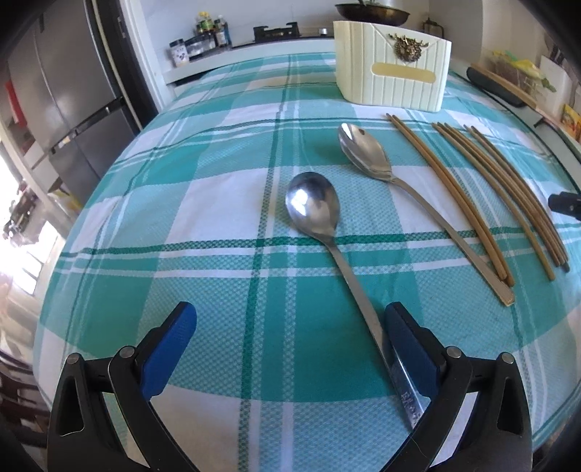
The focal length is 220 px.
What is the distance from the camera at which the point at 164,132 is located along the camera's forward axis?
0.948 ft

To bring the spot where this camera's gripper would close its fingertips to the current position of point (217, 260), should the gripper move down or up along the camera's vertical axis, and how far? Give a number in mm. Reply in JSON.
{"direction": "up", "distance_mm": 21}

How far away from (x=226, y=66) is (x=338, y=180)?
67.9 centimetres

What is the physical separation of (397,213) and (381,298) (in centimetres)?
6.7

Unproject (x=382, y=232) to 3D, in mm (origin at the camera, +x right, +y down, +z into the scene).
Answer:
(63, -5, 141)

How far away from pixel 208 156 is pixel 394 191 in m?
0.19

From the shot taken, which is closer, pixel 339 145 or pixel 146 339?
pixel 146 339

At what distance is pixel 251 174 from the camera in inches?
7.50

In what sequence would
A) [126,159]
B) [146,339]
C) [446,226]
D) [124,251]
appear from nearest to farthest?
[146,339] → [446,226] → [124,251] → [126,159]

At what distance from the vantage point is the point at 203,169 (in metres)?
0.21

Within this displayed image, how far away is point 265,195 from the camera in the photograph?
172mm

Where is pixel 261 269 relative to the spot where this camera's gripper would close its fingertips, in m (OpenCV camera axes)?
(-0.016, -0.017, 0.005)

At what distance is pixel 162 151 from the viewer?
249 mm

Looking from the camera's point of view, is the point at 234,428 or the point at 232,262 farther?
the point at 232,262

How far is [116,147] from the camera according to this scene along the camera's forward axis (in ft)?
2.34

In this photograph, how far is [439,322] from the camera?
0.328ft

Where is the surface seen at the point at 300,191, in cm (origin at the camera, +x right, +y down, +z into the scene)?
(0.7, -3.2, 14.2)

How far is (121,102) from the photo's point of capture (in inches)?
21.58

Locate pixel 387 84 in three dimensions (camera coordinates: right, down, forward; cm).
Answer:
(13.3, -21.0, 22.7)

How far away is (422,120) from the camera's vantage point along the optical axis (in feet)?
0.75

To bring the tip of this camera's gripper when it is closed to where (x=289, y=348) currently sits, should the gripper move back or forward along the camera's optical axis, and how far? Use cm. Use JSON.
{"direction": "back", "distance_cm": 2.4}

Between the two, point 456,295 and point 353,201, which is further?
point 353,201

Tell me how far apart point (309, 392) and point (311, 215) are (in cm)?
10.2

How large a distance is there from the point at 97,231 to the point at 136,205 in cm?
6.0

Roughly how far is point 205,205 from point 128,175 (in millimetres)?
169

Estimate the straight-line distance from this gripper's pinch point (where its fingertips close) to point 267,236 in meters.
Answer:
0.04

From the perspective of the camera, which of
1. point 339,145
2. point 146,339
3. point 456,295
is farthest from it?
point 339,145
